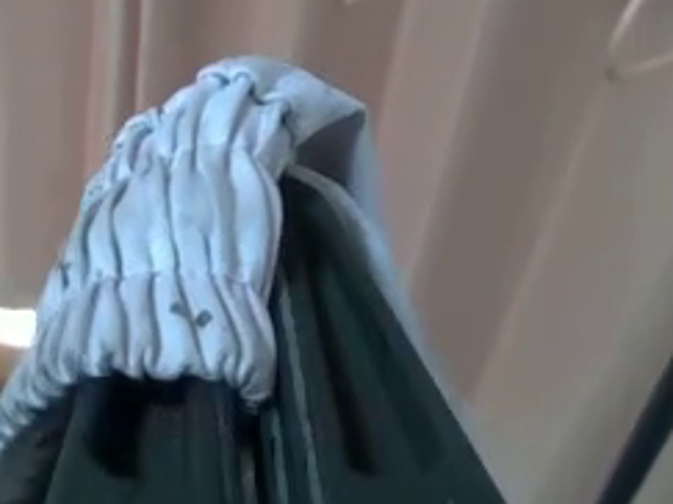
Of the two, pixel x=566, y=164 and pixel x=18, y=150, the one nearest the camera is pixel x=566, y=164.
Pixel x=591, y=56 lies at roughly 868 mm from the camera.
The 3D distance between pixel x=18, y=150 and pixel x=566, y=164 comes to 713 mm.
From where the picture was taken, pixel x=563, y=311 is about 1020 mm away.
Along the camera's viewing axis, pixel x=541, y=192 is 954 mm out.
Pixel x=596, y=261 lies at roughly 976 mm from the camera.
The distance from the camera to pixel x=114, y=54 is 1057 mm.
